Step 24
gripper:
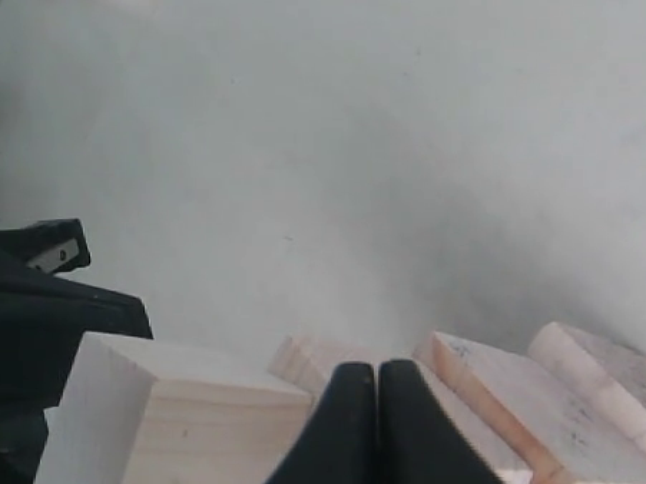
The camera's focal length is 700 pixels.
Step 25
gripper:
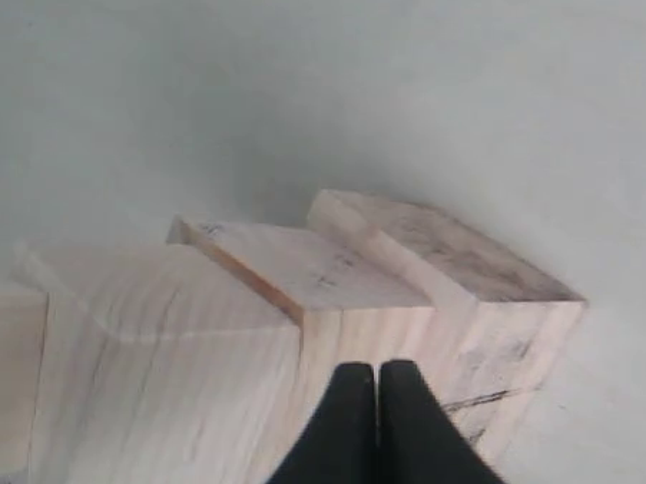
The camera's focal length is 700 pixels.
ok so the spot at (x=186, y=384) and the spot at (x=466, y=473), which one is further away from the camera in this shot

the spot at (x=186, y=384)

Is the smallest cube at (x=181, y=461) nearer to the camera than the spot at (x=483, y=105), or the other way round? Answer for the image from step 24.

the smallest cube at (x=181, y=461)

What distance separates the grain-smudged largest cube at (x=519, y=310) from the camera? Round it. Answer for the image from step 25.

9 inches

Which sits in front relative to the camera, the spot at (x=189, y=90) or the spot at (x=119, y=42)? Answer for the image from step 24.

the spot at (x=189, y=90)

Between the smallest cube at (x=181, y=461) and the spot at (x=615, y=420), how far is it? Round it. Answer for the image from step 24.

6 inches

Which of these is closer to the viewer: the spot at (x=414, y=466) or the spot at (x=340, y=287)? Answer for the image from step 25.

the spot at (x=414, y=466)

